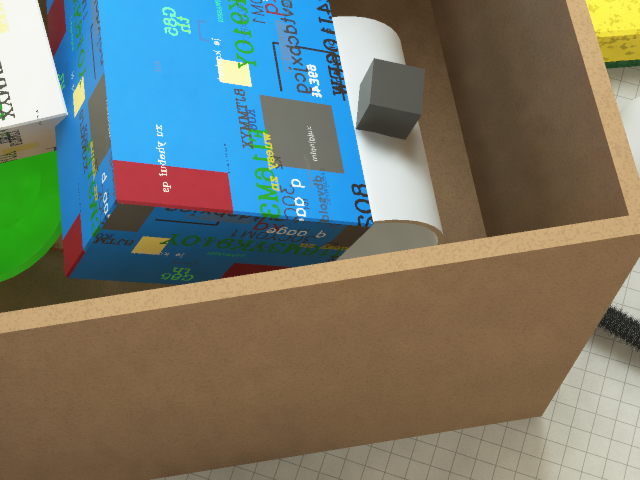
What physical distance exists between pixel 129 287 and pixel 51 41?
0.577 ft

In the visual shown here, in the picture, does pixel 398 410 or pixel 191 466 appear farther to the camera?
pixel 191 466

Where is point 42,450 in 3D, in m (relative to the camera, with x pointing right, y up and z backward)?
(-0.113, -0.086, -0.467)

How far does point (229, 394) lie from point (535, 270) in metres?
0.14

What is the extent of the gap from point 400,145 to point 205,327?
19.8 centimetres

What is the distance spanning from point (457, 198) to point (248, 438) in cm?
17.6

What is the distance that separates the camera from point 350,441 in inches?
21.18

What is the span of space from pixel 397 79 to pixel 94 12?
0.17 m

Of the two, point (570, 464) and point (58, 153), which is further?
point (570, 464)

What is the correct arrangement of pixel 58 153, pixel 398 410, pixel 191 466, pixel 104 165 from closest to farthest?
pixel 104 165 → pixel 58 153 → pixel 398 410 → pixel 191 466

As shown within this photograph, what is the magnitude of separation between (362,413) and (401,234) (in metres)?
0.12

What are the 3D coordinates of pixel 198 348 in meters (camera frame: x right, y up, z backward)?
(-0.041, -0.036, -0.383)

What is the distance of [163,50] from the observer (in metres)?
0.39

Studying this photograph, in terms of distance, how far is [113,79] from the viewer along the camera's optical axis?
14.70 inches

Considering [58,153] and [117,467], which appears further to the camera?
[117,467]

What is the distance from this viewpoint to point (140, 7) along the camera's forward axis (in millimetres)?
393

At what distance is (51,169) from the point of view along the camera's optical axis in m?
0.54

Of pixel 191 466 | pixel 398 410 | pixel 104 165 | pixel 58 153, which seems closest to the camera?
pixel 104 165

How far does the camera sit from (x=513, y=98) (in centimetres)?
48.2

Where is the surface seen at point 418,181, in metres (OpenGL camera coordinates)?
(0.046, 0.027, -0.532)

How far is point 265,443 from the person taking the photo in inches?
20.30

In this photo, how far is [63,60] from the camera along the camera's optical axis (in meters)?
0.42

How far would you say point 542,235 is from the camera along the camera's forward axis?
351 mm
